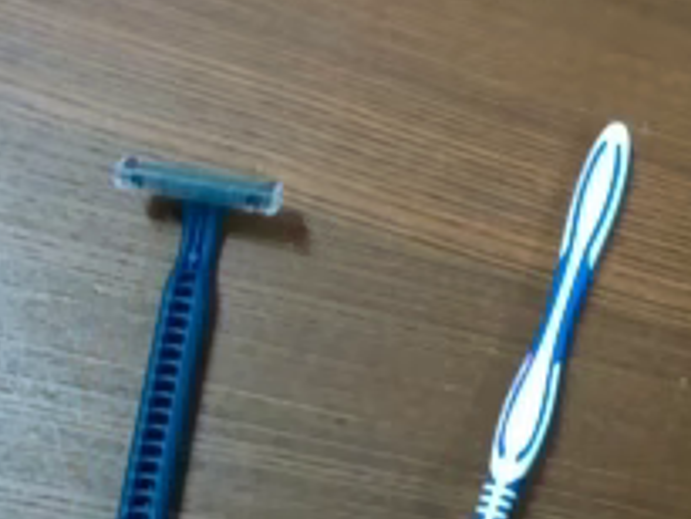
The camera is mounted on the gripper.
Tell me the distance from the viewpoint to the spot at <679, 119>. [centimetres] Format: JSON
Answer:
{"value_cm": 34.3}
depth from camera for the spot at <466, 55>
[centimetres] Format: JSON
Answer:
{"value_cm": 34.9}
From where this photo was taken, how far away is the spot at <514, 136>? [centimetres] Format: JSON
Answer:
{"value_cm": 34.0}
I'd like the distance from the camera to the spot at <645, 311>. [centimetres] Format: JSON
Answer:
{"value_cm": 32.0}
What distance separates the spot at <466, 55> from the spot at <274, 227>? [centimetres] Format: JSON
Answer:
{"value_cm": 8.1}
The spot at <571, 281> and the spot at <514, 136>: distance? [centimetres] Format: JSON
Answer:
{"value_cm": 5.1}
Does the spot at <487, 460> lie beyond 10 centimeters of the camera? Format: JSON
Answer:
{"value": true}
